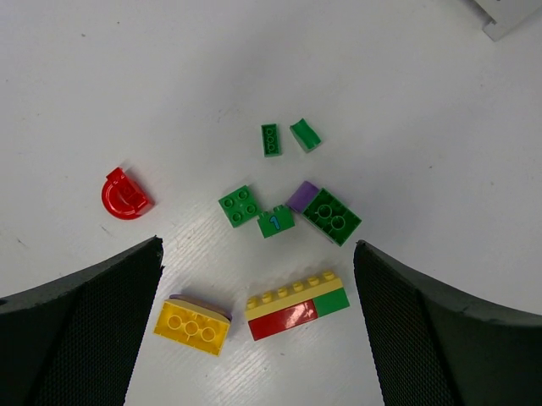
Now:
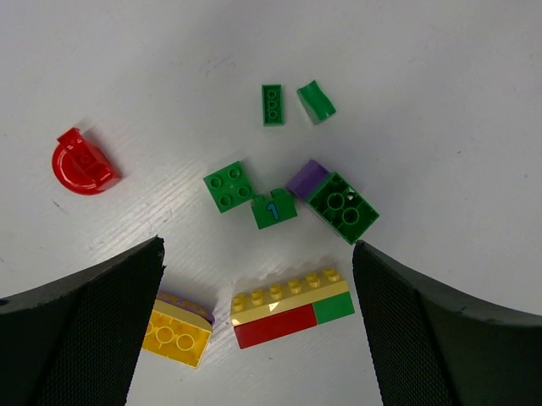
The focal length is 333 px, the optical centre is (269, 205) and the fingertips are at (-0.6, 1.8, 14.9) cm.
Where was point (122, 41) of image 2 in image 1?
[152, 99]
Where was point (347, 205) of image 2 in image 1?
[335, 214]
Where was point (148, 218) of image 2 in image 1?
[175, 236]
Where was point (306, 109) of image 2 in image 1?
[298, 141]
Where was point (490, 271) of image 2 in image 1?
[472, 267]
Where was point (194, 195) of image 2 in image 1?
[212, 215]
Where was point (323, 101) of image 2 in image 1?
[311, 134]
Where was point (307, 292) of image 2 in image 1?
[308, 289]
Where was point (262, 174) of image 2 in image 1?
[266, 195]
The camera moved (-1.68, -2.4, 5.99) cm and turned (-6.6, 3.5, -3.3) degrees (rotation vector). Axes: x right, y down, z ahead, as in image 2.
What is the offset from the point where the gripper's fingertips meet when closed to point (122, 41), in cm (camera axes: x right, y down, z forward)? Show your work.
Match in image 1: (152, 99)
Lens distortion: small
Corrected for the turn = (152, 99) rotated by (6.6, -3.5, 3.3) degrees = (130, 44)
Disparity in x = 130 - 122 = 8 px, too small to triangulate
Estimated depth ≈ 26.2 cm
Right of the camera ≈ -11.8 cm
Down from the camera ≈ -13.1 cm
Offset = (right, down, depth) - fingertips = (-11.8, -13.1, 26.2) - (-0.6, 1.8, 14.9) = (-11.2, -14.9, 11.3) cm
Would closing now pinch that exact spot? no
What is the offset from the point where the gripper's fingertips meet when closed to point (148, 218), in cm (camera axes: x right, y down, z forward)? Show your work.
Match in image 1: (175, 236)
Lens distortion: small
Corrected for the turn = (175, 236) rotated by (6.6, -3.5, 3.3) degrees = (152, 192)
Disparity in y = 192 - 218 = -26 px
Pixels from centre = 192 - 205 = -13 px
Depth = (focal length * move down - pixels from centre * move ahead) / disparity = (333 * (-2.4) - (-13) * 5.99) / (-26) = (-799.2 - (-77.87)) / (-26) = -721.33 / (-26) = 27.7 cm
Right of the camera = (x - centre x) * depth / focal length = (148 - 269) * 27.7 / 333 = -10.1 cm
Down from the camera = (y - centre y) * depth / focal length = (218 - 205) * 27.7 / 333 = 1.1 cm
Offset = (right, down, depth) - fingertips = (-10.1, 1.1, 27.7) - (-0.6, 1.8, 14.9) = (-9.5, -0.7, 12.8) cm
Would closing now pinch that exact spot? no
